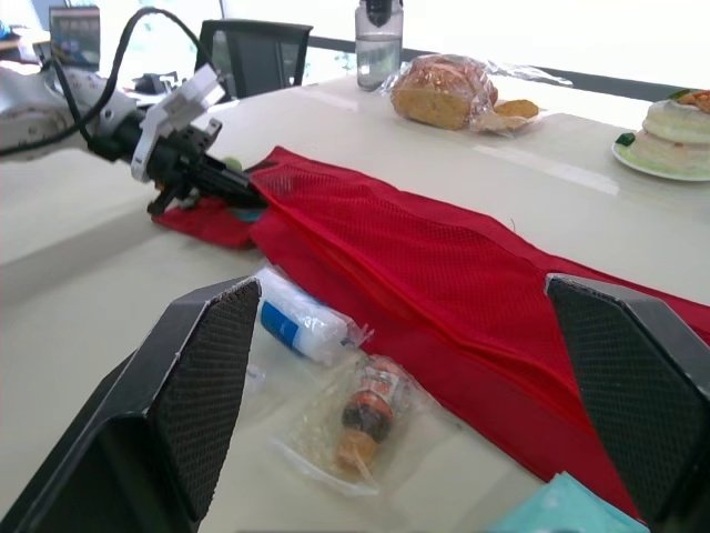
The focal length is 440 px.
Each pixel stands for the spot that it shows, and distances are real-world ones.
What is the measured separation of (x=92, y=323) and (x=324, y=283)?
169 millimetres

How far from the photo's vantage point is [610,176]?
50.3cm

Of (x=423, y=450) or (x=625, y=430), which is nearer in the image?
(x=625, y=430)

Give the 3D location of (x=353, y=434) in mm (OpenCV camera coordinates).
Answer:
(-2, 89, 230)

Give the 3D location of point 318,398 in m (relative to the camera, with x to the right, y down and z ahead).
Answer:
(-0.022, 0.078, 0.258)

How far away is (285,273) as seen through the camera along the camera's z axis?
353mm

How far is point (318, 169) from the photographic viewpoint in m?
0.493

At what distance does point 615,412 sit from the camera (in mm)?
77

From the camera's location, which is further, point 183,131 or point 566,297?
point 183,131

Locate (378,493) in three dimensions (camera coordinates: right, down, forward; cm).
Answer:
(1.1, 11.1, 21.2)

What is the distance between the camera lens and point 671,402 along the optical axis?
63mm

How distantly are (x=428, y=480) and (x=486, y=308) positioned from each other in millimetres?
128

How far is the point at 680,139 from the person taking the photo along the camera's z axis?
478 millimetres

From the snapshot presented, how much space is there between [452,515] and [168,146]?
352 millimetres

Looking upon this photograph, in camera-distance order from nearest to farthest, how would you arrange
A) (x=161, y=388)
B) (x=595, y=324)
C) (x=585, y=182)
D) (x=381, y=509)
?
(x=161, y=388) < (x=595, y=324) < (x=381, y=509) < (x=585, y=182)

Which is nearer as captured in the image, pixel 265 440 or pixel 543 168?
pixel 265 440

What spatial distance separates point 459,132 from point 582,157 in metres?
0.167

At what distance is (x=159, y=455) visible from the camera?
0.199ft

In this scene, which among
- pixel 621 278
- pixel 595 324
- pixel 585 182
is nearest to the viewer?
pixel 595 324

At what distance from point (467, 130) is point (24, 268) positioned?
553mm

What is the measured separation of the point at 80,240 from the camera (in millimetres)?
402

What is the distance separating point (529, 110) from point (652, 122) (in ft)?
0.539

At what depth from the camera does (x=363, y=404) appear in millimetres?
235
